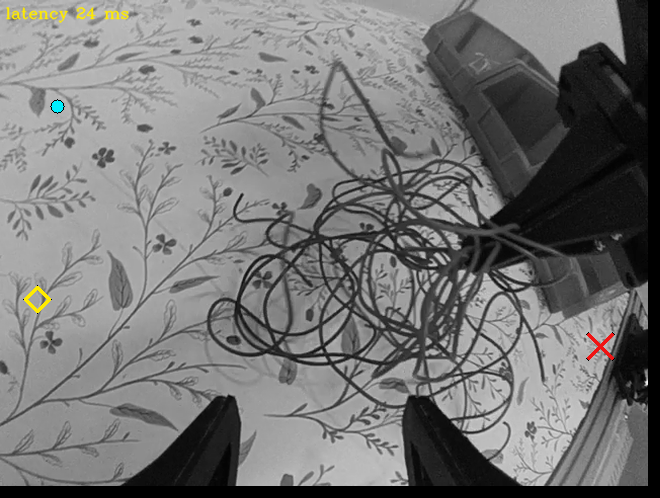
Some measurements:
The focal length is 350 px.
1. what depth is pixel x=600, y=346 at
Somewhere near 34.0 cm.
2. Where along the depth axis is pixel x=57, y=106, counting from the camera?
Approximately 19.6 cm.
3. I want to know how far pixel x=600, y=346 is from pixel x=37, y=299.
Around 57.3 cm.
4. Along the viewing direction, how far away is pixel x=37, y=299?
14.1 cm or so.
